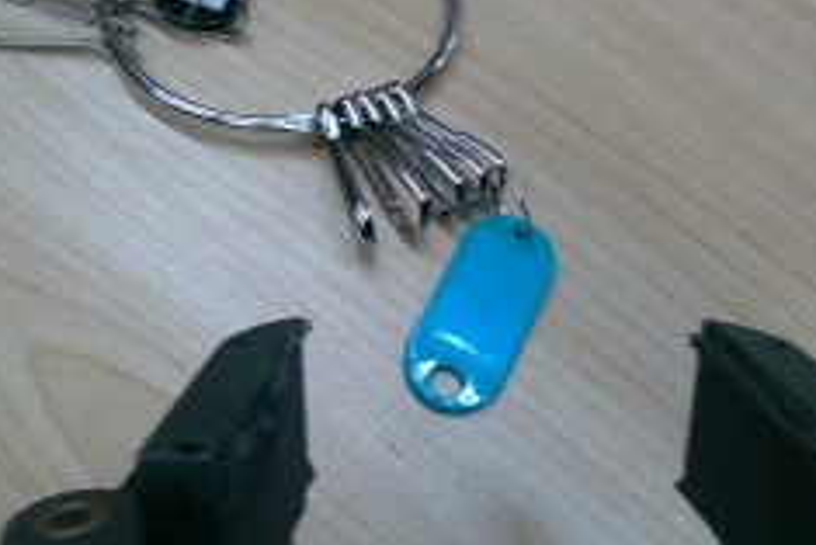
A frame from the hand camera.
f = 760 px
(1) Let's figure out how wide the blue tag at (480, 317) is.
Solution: About 2.1cm.
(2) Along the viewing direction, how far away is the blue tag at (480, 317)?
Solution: About 15.9cm.
